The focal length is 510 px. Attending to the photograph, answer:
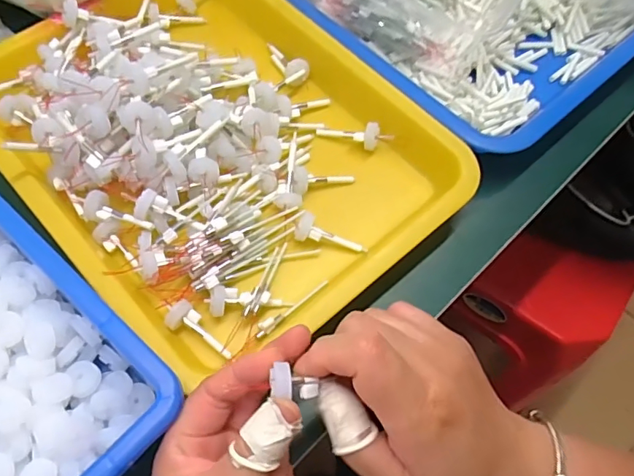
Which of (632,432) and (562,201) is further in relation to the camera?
(632,432)

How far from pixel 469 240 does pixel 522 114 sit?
11.5cm

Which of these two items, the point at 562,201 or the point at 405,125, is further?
the point at 562,201

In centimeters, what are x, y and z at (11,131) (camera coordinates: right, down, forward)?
(-22.9, -7.8, 36.7)

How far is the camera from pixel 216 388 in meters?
0.24

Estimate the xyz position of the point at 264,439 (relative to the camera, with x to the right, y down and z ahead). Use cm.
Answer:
(-2.4, 8.9, 21.4)

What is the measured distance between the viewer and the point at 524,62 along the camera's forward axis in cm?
46.3

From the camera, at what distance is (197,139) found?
341mm

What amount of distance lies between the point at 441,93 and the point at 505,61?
0.08 meters

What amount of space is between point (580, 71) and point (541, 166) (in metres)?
0.10

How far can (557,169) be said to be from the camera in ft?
1.36

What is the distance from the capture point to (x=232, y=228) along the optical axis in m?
0.35

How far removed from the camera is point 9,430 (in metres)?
0.25

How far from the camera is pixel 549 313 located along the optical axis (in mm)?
640

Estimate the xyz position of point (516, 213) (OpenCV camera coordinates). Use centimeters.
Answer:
(14.6, -1.6, 39.6)

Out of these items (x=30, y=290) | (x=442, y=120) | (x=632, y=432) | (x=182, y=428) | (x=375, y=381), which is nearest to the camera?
(x=375, y=381)

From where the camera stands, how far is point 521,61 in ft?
1.52

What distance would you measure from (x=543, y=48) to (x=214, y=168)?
317mm

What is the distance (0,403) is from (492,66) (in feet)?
1.44

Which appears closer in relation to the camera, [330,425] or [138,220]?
[330,425]

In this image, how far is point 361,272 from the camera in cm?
32.8

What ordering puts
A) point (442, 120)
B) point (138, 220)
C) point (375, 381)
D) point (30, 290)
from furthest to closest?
point (442, 120) > point (138, 220) > point (30, 290) > point (375, 381)

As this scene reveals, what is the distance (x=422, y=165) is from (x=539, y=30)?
7.67 inches
